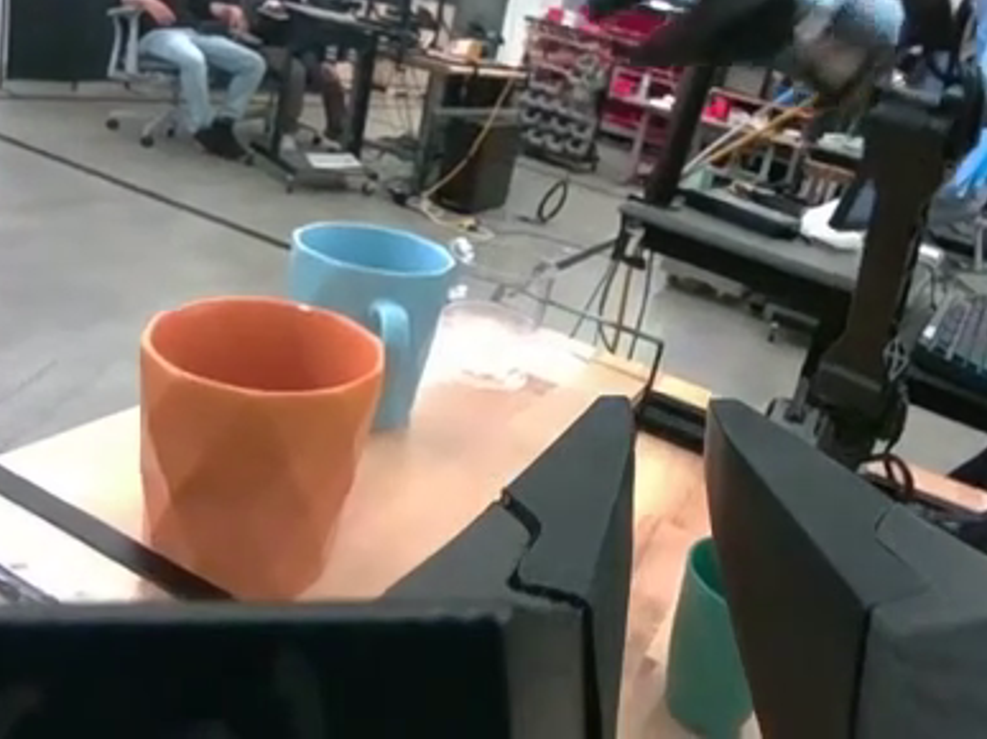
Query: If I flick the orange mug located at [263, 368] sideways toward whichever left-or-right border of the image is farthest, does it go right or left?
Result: Right
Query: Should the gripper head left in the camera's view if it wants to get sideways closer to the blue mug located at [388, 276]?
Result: Yes
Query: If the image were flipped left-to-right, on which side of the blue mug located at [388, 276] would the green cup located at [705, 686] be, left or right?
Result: Left
